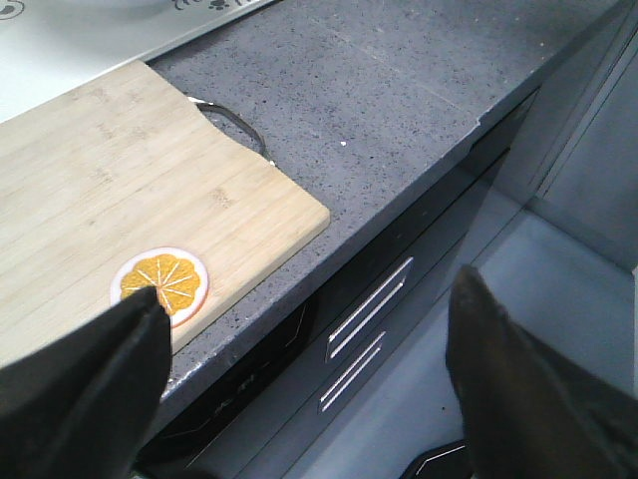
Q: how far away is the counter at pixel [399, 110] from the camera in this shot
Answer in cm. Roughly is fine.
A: Approximately 43 centimeters.
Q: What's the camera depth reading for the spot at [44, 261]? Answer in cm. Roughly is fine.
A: Approximately 32 centimeters.
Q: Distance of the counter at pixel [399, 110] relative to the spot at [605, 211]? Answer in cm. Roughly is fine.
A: Approximately 106 centimeters.
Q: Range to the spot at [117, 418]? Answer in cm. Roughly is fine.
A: Approximately 9 centimeters.
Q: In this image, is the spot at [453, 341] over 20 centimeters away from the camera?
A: Nope.
